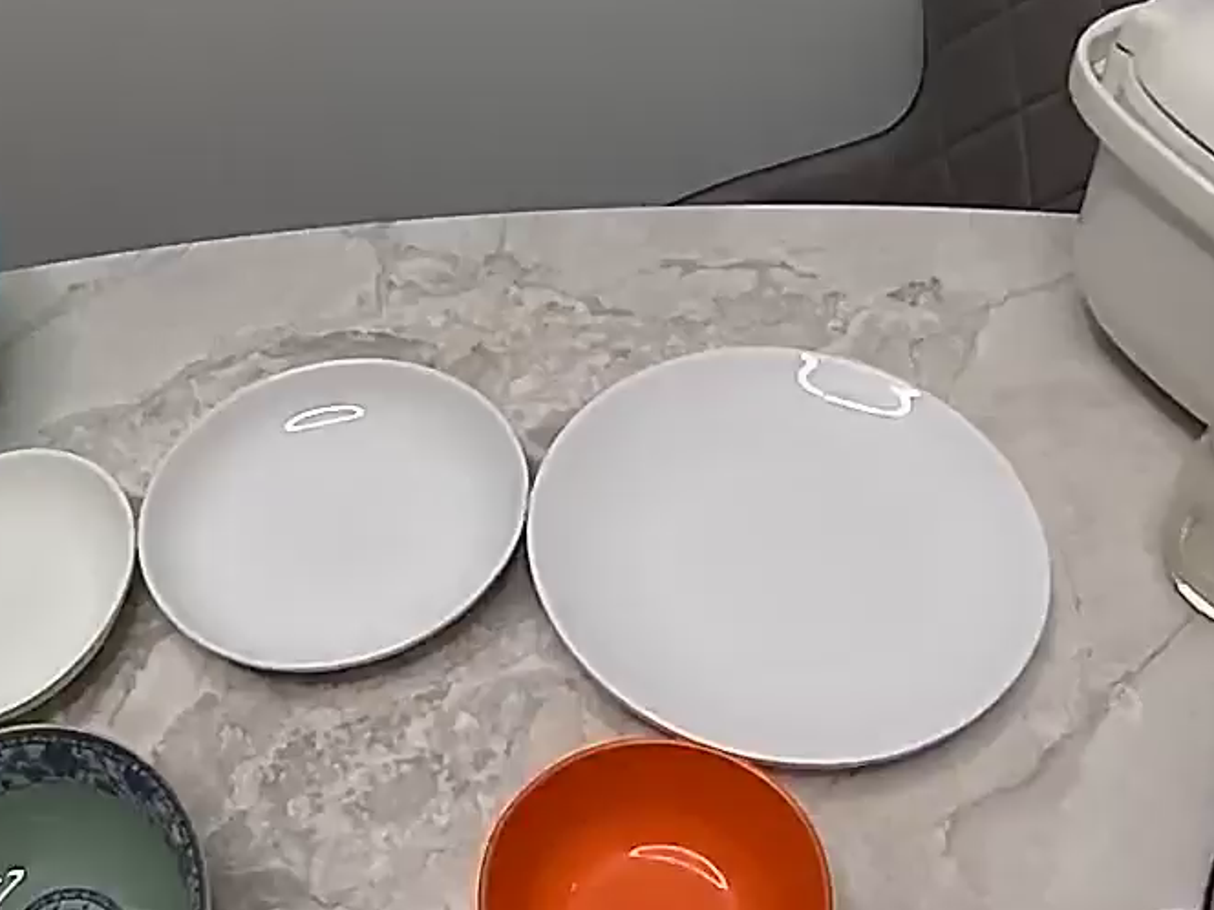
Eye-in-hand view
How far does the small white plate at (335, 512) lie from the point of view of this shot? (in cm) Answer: ~50.3 centimeters
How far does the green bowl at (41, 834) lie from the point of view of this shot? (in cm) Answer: ~38.4 centimeters
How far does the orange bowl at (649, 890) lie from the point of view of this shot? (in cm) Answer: ~39.6 centimeters
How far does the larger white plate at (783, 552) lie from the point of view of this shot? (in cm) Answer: ~49.8 centimeters
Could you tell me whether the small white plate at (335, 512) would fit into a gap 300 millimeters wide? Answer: yes
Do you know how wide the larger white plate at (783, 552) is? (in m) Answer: ~0.234 meters
